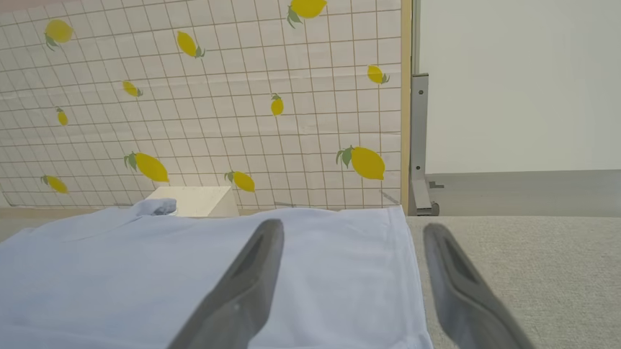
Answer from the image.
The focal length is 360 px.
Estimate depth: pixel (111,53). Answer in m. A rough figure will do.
0.87 m.
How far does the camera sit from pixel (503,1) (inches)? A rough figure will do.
31 in.
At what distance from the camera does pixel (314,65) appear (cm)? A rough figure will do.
79 cm.
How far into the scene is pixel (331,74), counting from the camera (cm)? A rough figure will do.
79 cm.
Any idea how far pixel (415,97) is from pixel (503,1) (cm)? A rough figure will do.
28 cm.
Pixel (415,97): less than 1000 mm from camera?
Yes.
